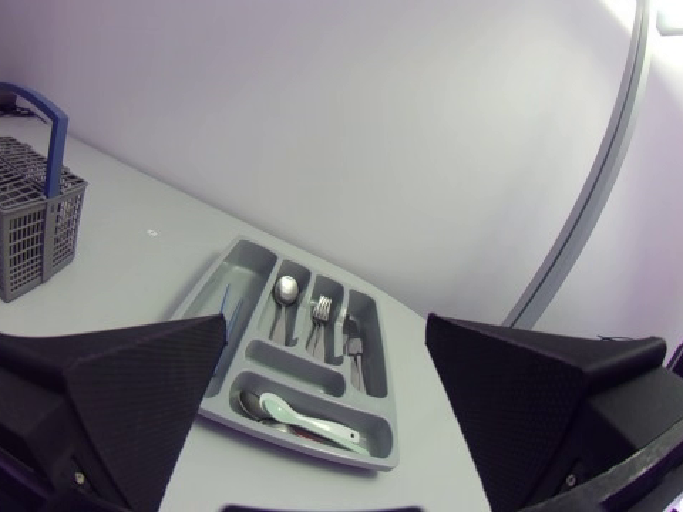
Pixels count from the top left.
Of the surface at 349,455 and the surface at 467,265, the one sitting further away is the surface at 467,265.
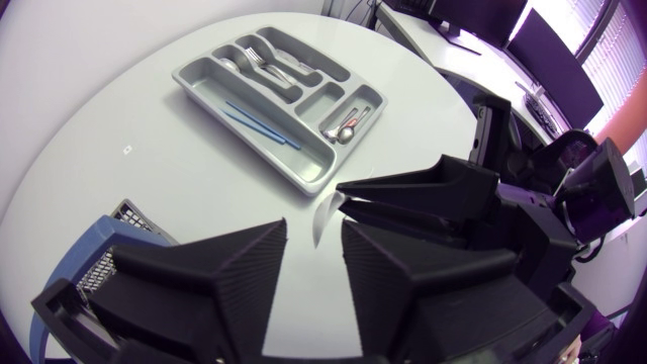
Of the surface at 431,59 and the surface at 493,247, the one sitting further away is the surface at 431,59.
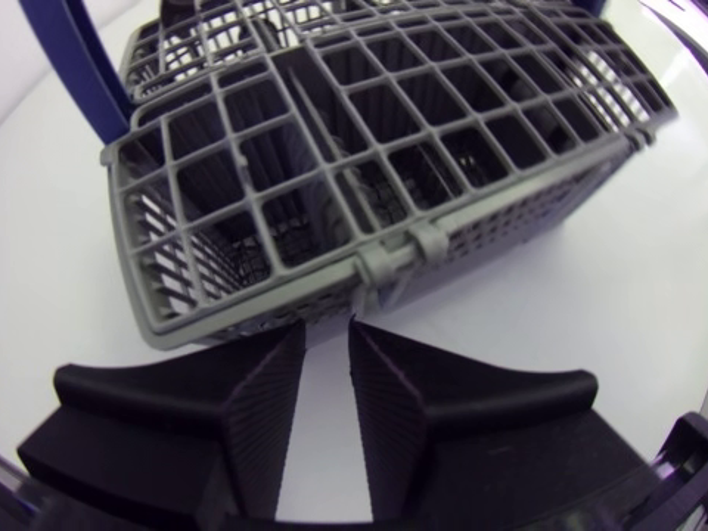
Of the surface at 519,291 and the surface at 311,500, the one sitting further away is the surface at 519,291.
